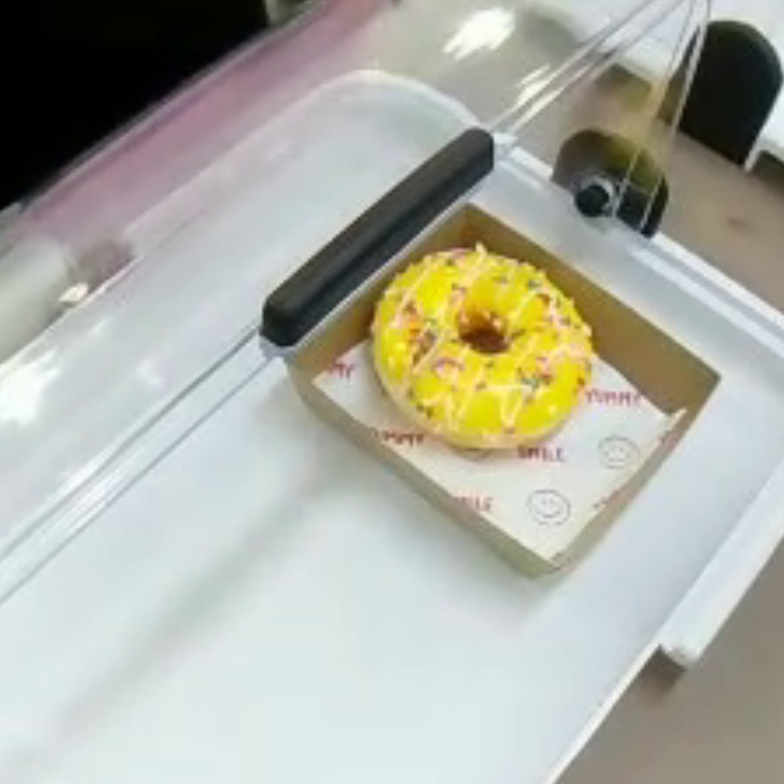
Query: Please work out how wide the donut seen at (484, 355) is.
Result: Approx. 9.0 centimetres.
